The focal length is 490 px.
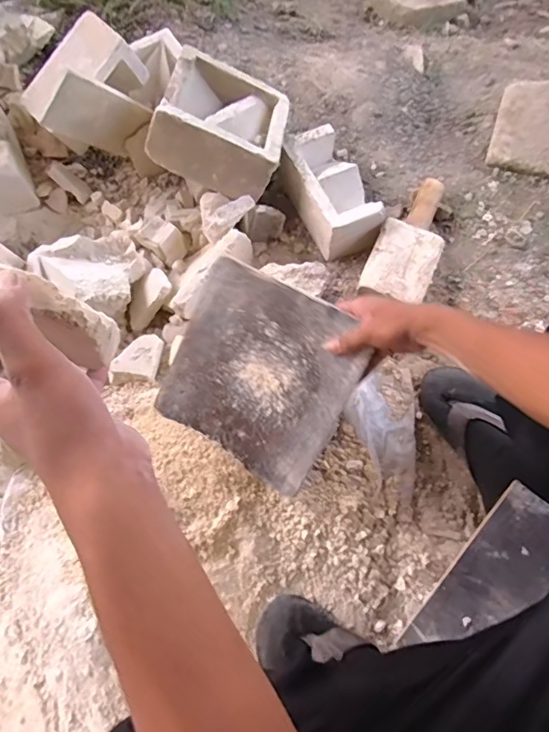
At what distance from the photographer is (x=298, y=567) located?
0.65 meters

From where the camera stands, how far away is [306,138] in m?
0.84

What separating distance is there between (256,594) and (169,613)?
1.396 ft

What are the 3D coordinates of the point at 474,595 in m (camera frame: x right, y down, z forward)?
(0.230, 0.263, 0.565)

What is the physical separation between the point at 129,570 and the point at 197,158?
70.7 centimetres

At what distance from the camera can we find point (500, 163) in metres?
0.89

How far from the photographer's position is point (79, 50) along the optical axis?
83.9 cm

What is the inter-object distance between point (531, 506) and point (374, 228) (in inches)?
19.25

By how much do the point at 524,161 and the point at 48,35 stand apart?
3.332 ft

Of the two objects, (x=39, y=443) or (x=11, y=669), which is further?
(x=11, y=669)

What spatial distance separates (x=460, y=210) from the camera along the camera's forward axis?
879mm

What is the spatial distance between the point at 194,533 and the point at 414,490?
0.32 metres

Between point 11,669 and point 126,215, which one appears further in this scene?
point 126,215

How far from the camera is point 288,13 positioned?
130.7cm

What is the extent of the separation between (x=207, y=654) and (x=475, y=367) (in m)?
0.37

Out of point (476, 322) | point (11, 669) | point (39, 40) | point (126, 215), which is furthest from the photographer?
point (39, 40)

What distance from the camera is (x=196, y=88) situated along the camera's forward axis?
2.736ft

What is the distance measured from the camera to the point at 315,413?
0.64 meters

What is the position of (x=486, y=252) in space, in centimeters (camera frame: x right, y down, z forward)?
(36.8, -19.7, 85.7)

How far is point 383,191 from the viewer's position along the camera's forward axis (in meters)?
0.91

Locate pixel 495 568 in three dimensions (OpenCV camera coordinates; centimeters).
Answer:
(25.8, 23.6, 57.3)

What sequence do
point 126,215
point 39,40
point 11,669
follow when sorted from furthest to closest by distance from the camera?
point 39,40
point 126,215
point 11,669

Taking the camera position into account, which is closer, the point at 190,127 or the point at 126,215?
the point at 190,127
